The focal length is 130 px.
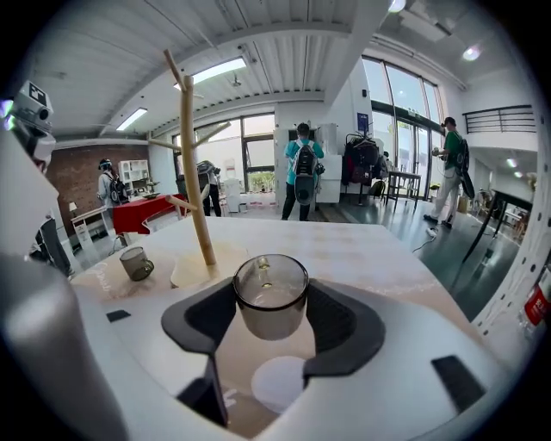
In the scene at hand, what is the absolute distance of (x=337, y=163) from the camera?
2292mm

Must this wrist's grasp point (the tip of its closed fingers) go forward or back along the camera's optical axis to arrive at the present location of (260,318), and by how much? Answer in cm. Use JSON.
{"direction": "back", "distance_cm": 3.0}

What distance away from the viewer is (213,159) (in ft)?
11.406

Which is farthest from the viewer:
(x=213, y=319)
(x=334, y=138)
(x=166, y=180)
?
(x=166, y=180)

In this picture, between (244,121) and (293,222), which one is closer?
(293,222)

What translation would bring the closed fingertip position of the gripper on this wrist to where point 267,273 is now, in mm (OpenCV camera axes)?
(2, -10, -10)

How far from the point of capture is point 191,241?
13.26 inches

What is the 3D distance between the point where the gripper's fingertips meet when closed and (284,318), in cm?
3.6

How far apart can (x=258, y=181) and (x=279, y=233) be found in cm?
335.0

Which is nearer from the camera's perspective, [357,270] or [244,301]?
[244,301]

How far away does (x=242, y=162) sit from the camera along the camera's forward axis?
3.379 metres

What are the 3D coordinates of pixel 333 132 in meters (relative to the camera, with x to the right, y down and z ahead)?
(1.216, -1.753, 2.228)

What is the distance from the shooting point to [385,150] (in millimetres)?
2594

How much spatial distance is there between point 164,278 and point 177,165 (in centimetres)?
499.0

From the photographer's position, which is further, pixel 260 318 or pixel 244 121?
pixel 244 121

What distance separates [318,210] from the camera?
2672 millimetres

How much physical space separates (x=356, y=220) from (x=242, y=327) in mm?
2194

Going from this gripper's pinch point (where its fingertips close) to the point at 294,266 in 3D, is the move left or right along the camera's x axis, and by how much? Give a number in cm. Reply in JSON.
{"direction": "right", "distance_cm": 2.3}

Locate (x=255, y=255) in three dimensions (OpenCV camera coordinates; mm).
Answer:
(-40, 80, 274)

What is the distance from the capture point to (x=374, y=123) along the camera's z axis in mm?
2436

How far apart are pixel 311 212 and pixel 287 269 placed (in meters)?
2.691

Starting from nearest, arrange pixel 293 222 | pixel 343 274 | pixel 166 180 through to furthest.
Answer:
pixel 343 274
pixel 293 222
pixel 166 180

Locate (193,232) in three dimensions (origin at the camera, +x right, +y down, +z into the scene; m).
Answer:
(-0.271, 0.046, 0.398)

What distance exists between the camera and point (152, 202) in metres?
1.044

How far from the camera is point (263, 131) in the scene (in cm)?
305.2

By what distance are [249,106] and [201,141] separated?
372.6 cm

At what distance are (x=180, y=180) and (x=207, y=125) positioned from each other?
182.0 centimetres
